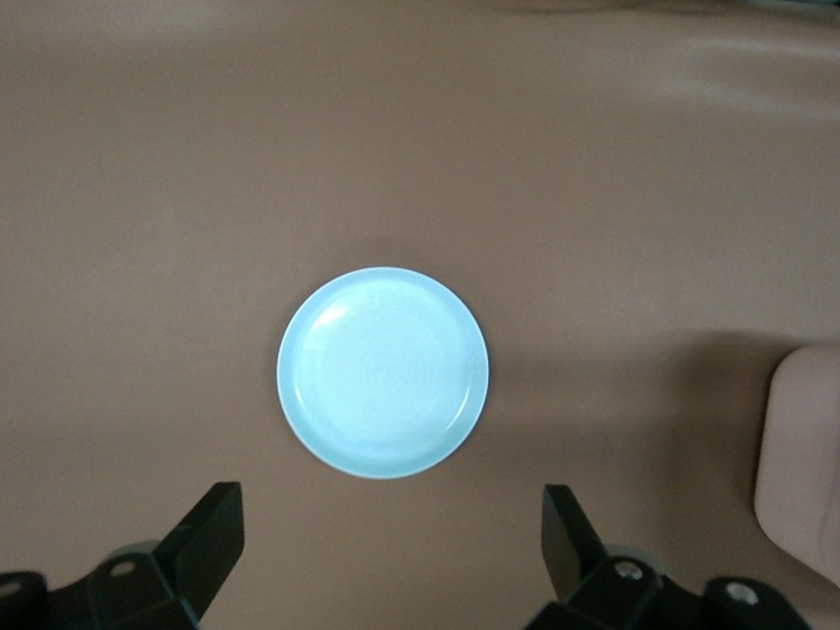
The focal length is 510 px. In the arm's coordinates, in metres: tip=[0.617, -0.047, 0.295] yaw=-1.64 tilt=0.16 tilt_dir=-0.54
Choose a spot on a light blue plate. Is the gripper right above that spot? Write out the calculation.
Light blue plate: at (383, 370)
Going straight down, the gripper lands at: (390, 407)
Offset right in the picture ≈ -0.006 m
Offset up in the picture ≈ 0.033 m
Picture right, in the arm's axes = (cos(yaw), sin(yaw)) = (cos(-1.64), sin(-1.64)) = (-0.069, -0.998)
Picture up, in the arm's axes = (-sin(yaw), cos(yaw)) = (0.998, -0.069)
Move = offset right × picture right + offset up × picture up = -0.006 × (-0.069, -0.998) + 0.033 × (0.998, -0.069) = (0.033, 0.004) m
Goal = tip + move = (0.617, -0.047) + (0.033, 0.004) = (0.650, -0.043) m
Length of the move = √(0.033² + 0.004²) = 0.033 m
Lined up (within 0.02 m)? 0.033 ≥ 0.02, so no
